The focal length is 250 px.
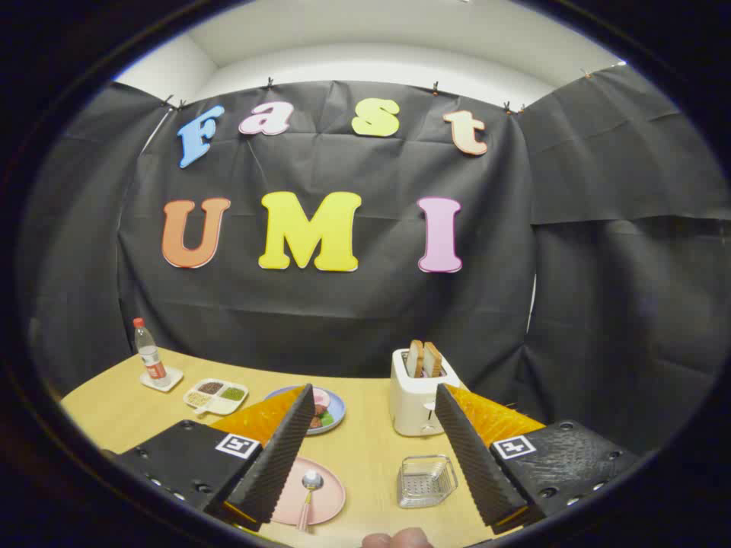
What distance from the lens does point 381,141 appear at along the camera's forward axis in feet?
2.773

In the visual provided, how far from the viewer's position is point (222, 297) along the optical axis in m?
0.770

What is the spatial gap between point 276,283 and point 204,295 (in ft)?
0.985

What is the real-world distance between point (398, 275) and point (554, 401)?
0.820 meters

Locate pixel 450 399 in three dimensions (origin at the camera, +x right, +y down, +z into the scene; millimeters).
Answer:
(46, 80, 113)

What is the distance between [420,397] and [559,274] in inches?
29.64

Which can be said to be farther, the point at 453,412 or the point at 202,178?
the point at 202,178

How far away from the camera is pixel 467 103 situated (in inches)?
35.04

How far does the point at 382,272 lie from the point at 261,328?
477 millimetres

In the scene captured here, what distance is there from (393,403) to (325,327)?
0.399 meters

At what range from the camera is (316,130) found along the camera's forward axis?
0.822 metres

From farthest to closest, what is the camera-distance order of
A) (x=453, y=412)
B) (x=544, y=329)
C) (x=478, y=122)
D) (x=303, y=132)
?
(x=478, y=122)
(x=303, y=132)
(x=544, y=329)
(x=453, y=412)

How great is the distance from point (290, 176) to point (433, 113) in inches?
29.43

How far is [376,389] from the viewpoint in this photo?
61.6cm

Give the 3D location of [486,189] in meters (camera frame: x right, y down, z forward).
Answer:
(0.480, -0.397, 0.852)

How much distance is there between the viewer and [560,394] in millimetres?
550

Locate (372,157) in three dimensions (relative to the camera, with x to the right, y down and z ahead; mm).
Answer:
(19, -510, 841)

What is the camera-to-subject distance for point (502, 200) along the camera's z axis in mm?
860

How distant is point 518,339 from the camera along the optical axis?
2.715 ft

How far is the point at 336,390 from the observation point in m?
0.605

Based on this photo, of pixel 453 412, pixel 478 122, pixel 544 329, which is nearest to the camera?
pixel 453 412

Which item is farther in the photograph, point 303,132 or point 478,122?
point 478,122
